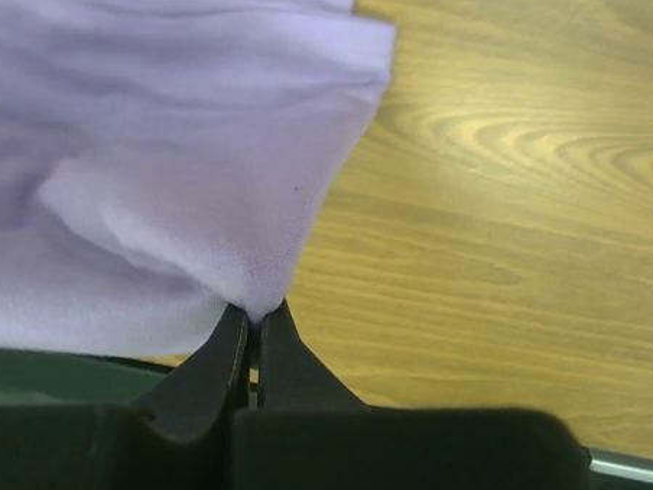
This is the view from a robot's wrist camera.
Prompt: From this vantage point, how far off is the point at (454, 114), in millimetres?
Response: 273

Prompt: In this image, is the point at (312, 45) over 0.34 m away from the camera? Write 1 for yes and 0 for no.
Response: 0

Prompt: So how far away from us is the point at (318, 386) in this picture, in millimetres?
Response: 87

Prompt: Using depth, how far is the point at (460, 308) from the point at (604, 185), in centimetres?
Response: 9.9

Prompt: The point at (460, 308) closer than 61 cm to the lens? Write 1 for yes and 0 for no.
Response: 1

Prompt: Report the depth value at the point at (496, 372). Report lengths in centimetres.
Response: 35.3

